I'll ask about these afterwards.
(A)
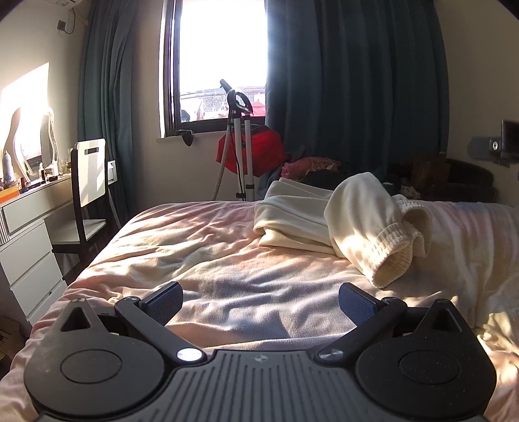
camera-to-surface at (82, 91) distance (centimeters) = 137.3
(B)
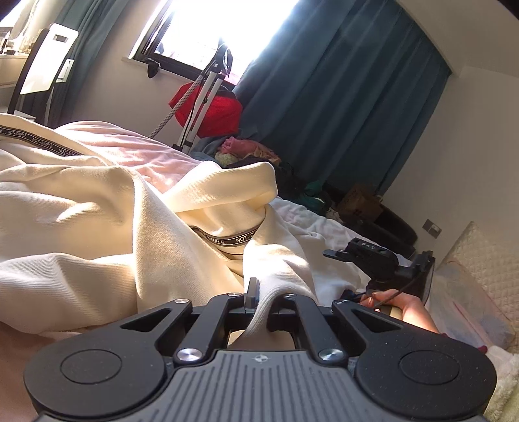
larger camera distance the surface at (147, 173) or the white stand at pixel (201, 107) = white stand at pixel (201, 107)
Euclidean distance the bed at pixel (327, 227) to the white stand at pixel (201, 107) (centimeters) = 82.8
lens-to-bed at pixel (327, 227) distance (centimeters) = 72.2
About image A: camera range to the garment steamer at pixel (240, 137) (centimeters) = 115.9
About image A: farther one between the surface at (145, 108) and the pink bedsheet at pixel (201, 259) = surface at (145, 108)
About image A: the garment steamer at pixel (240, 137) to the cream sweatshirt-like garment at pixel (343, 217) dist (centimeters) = 85.5
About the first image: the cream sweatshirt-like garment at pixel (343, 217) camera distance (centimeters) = 47.2
